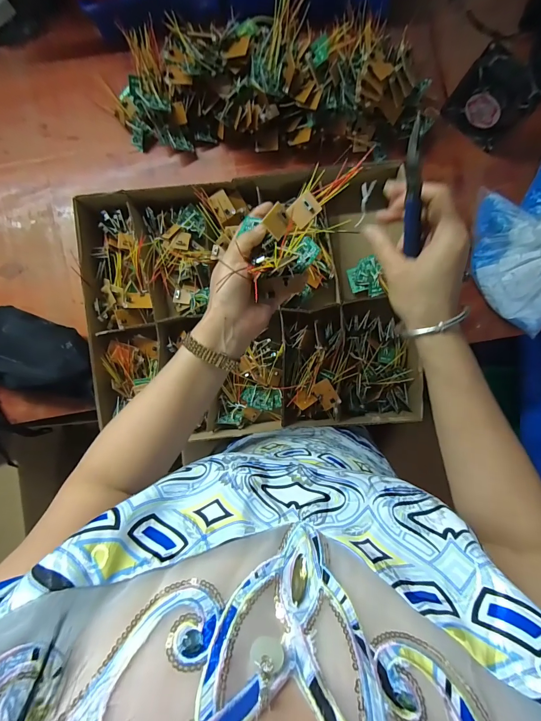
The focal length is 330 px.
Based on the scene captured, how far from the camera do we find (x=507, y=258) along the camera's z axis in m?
0.591

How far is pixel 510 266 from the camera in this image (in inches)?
23.04

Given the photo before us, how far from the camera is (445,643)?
0.170 m

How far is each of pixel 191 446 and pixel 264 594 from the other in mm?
345

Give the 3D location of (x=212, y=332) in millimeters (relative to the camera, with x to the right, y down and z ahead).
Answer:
(-56, -27, 321)

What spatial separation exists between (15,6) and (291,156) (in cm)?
62.1

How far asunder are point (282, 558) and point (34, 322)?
628 mm

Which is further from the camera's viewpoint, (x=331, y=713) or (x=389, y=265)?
(x=389, y=265)

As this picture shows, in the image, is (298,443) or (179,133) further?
(179,133)

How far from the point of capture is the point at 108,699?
0.146m

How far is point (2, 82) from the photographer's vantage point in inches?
27.56

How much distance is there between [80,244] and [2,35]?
57.2 centimetres

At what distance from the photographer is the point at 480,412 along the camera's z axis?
28.9 cm

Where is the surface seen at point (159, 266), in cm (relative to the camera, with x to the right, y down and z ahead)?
(-17.3, -14.6, 51.7)

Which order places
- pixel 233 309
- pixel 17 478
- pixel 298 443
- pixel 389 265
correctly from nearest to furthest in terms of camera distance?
pixel 389 265 → pixel 233 309 → pixel 298 443 → pixel 17 478

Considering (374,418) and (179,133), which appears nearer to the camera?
(374,418)

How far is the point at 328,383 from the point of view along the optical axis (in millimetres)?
515

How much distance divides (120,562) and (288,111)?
697 mm

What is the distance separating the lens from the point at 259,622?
0.565ft

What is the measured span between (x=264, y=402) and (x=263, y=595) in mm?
360

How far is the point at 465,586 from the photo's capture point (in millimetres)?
194

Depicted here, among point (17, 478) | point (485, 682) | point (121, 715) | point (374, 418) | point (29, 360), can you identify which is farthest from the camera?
point (17, 478)

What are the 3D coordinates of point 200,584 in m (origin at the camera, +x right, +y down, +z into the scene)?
(-0.038, 0.123, 0.182)
